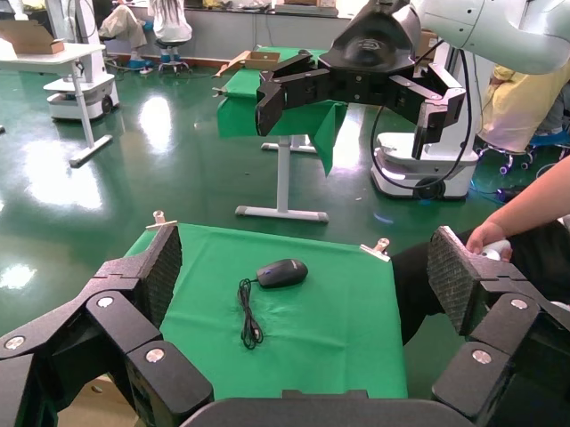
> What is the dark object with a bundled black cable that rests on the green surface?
It is a wired computer mouse.
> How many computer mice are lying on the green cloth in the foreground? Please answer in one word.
One
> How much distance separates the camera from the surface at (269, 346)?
66 cm
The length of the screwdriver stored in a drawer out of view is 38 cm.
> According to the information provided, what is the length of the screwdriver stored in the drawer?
The length of the screwdriver is 38 cm.
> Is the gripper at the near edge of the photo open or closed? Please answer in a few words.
The gripper is open.
